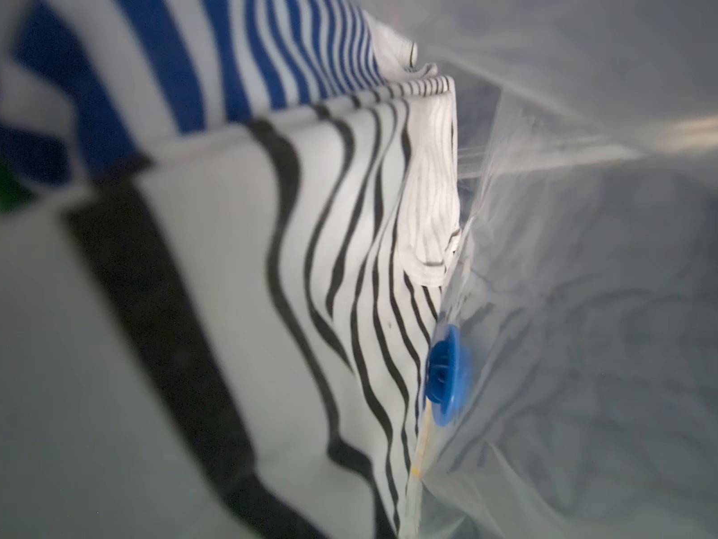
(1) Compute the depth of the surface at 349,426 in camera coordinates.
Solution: 9.2 centimeters
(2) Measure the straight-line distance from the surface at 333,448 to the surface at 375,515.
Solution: 1.7 centimeters
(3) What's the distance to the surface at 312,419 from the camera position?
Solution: 7.5 centimeters
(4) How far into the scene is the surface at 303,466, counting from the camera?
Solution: 6.9 centimeters
